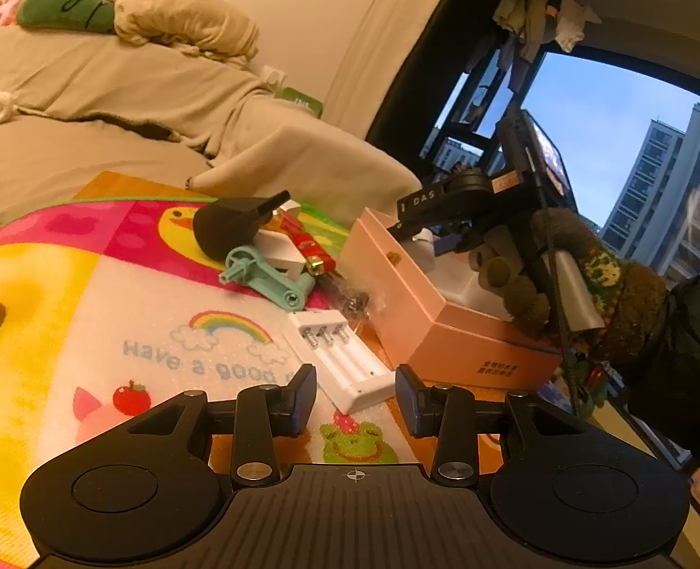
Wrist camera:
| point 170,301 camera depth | 192 mm |
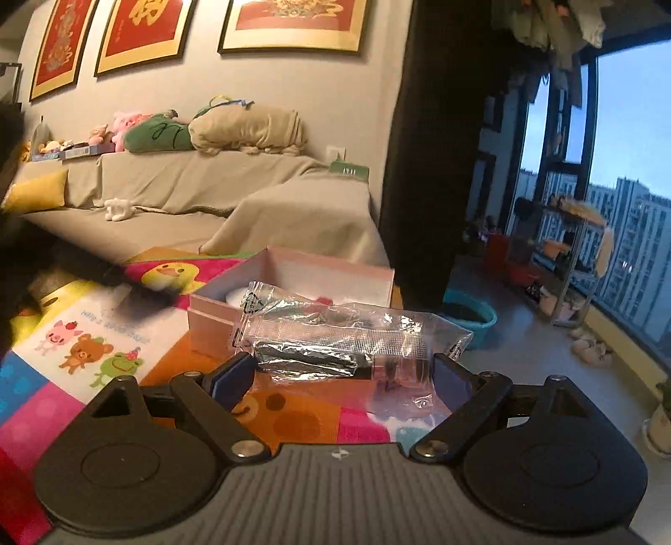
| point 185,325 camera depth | 349 mm |
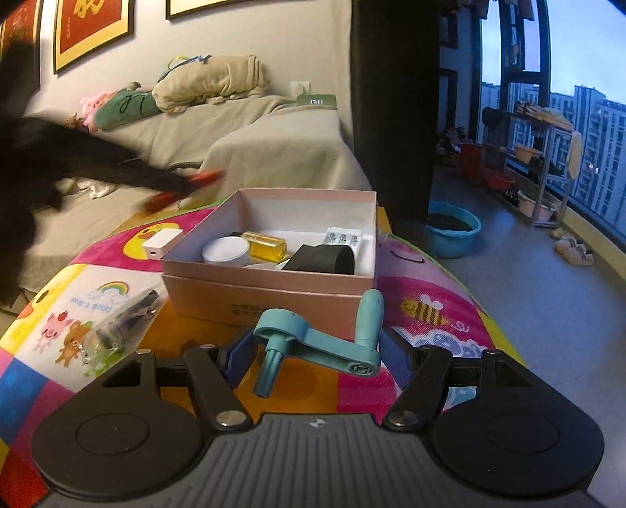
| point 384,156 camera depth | 890 mm |
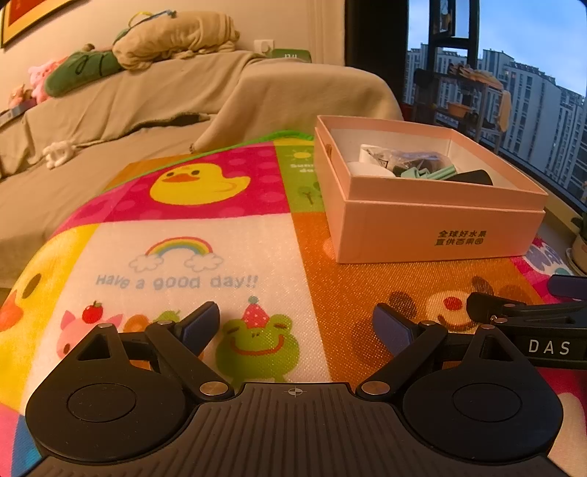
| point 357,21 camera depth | 573 mm |
